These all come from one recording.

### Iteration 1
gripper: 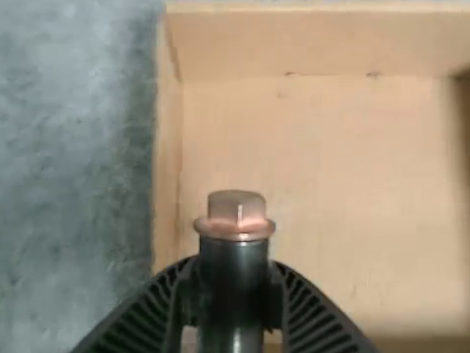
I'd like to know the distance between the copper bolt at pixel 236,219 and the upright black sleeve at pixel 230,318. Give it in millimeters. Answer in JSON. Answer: {"value_mm": 26}

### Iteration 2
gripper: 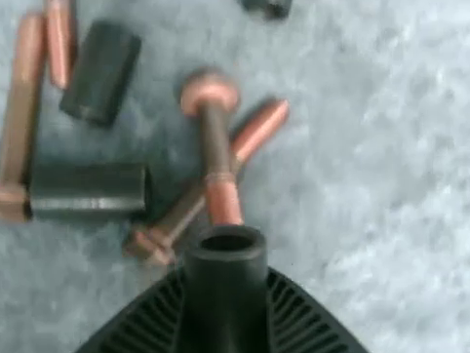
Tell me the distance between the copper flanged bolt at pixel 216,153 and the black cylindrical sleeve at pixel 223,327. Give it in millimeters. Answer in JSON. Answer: {"value_mm": 61}
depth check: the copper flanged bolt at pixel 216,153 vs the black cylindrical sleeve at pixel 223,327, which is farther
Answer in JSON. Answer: {"value": "copper flanged bolt"}

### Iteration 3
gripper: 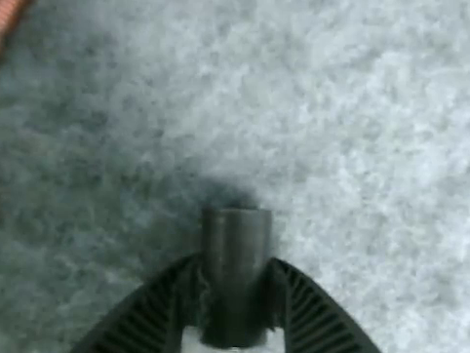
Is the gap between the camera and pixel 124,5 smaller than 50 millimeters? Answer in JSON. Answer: {"value": false}
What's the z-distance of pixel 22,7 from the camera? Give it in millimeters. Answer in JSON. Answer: {"value_mm": 116}
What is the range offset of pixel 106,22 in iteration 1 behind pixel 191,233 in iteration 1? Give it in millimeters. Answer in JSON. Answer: {"value_mm": 32}
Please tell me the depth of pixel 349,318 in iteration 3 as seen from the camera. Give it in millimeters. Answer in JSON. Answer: {"value_mm": 94}

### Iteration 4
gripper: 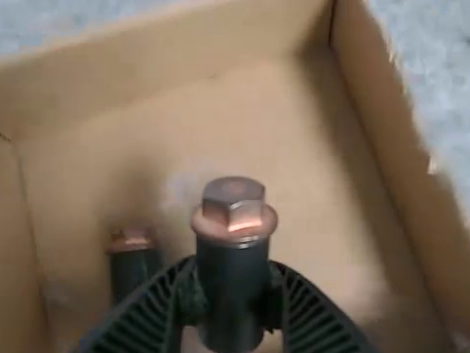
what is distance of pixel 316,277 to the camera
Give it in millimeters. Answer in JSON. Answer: {"value_mm": 178}
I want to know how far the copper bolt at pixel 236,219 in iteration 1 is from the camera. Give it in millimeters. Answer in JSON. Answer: {"value_mm": 115}
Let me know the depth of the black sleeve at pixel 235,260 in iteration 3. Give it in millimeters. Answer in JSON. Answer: {"value_mm": 103}
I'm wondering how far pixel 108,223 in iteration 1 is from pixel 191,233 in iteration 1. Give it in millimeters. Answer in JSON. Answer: {"value_mm": 39}
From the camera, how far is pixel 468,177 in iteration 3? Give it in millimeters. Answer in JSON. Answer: {"value_mm": 121}
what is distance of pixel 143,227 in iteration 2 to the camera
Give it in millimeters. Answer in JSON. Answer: {"value_mm": 142}
